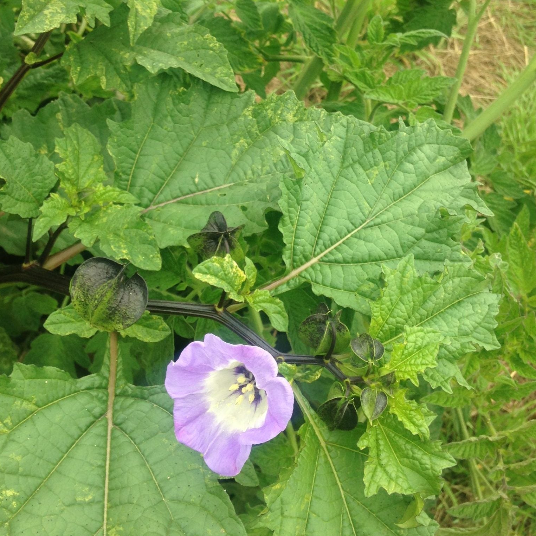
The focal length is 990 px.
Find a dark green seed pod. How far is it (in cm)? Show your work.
Pixel: (108, 294)
Opposite edges: (74, 273), (141, 315)
Span in pixels = √((141 - 74)² + (315 - 273)²) = 79 px
Physical span ≈ 2.3 cm
Depth = focal length × physical span / span in pixels = 990 × 2.3 / 79 = 28.8 cm
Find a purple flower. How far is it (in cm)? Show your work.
Pixel: (226, 400)
Opposite edges: (206, 335), (240, 470)
Span in pixels = √((240 - 206)² + (470 - 335)²) = 139 px
Physical span ≈ 4.0 cm
Depth = focal length × physical span / span in pixels = 990 × 4.0 / 139 = 28.5 cm
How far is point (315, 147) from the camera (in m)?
0.321
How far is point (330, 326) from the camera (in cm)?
28.7
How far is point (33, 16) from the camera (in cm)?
29.8
